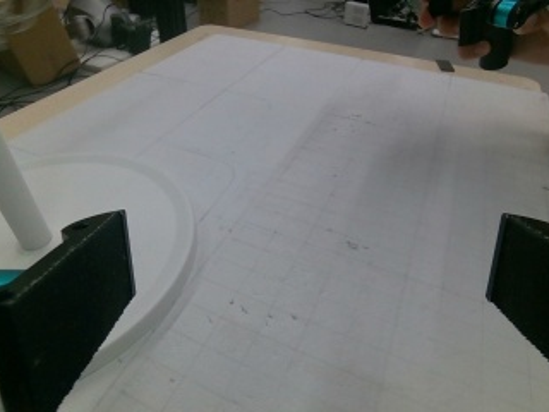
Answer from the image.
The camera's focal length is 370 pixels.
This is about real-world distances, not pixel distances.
**dist point (x=91, y=237) to point (x=43, y=91)?**
215.9 centimetres.

**Say which is more distant from the camera: point (x=76, y=151) or point (x=112, y=184).**
Point (x=76, y=151).

**Could you check which is nearer to the camera, point (x=91, y=237) or point (x=43, y=91)?**
Point (x=91, y=237).

**What is the direct line distance between point (x=198, y=66) and point (x=239, y=277)?**
37.7 centimetres.

**At what distance from the camera does point (x=239, y=277) appear?**
24.3 centimetres.

**Depth reading at point (x=198, y=66)?**
51.9 centimetres.

**Guess how far point (x=168, y=52) is from the lens.**
56.1 centimetres.

**need distance point (x=76, y=151) to point (x=168, y=52)**
28.2 centimetres.

